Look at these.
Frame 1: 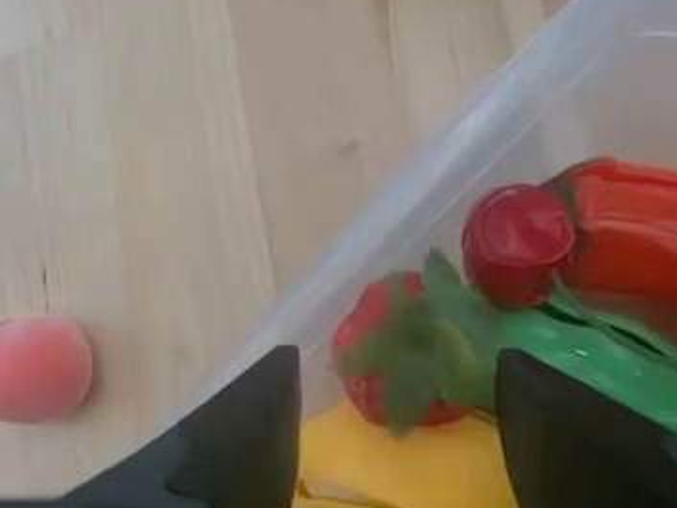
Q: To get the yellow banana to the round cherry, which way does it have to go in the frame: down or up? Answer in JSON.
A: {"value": "up"}
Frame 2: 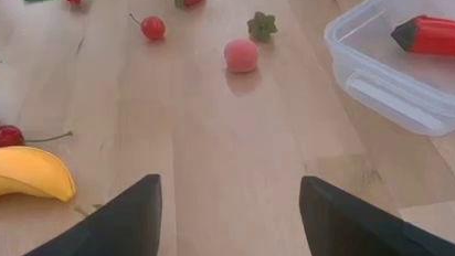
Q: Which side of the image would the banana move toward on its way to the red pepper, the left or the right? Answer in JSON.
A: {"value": "right"}
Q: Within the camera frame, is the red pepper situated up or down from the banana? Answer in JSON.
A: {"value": "up"}
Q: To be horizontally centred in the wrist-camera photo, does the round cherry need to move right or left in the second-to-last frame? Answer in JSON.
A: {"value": "left"}
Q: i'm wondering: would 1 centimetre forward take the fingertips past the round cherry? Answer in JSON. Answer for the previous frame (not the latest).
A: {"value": false}
